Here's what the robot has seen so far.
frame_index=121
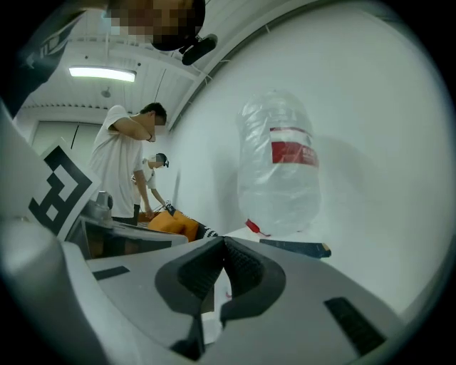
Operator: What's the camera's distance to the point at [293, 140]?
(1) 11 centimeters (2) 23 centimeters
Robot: (2) 23 centimeters
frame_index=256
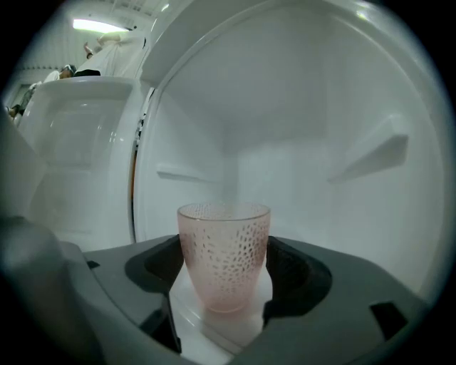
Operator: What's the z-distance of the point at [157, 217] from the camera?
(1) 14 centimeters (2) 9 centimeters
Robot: (1) 14 centimeters
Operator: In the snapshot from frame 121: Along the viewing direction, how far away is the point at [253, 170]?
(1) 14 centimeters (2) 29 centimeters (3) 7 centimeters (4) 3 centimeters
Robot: (2) 29 centimeters
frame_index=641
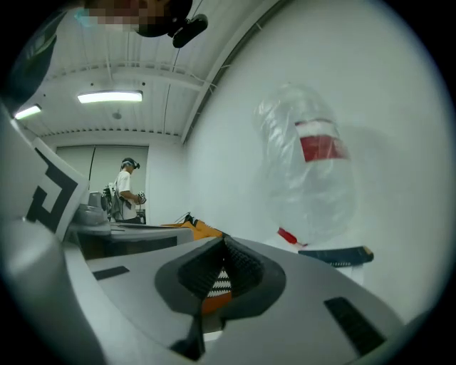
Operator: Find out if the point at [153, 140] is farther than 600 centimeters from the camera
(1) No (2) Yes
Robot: (1) No
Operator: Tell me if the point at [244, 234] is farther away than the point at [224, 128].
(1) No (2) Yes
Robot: (1) No
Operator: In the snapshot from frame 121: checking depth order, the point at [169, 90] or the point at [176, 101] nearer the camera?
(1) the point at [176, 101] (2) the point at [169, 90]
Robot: (2) the point at [169, 90]
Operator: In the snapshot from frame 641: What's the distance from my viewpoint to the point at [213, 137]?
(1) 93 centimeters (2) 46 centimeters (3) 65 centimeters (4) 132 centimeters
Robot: (4) 132 centimeters
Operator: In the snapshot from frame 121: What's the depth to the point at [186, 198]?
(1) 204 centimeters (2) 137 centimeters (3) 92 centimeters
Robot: (2) 137 centimeters
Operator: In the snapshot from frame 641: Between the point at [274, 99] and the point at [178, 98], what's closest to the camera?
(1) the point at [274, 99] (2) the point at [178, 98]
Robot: (1) the point at [274, 99]
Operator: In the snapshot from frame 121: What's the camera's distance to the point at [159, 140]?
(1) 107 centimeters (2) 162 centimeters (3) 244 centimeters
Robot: (3) 244 centimeters
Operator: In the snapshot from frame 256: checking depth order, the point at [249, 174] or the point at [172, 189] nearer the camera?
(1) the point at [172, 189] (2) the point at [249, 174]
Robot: (1) the point at [172, 189]
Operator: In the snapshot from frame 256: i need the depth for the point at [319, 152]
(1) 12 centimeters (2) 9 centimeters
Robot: (1) 12 centimeters
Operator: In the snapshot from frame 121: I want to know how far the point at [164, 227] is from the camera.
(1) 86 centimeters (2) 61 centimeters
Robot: (1) 86 centimeters
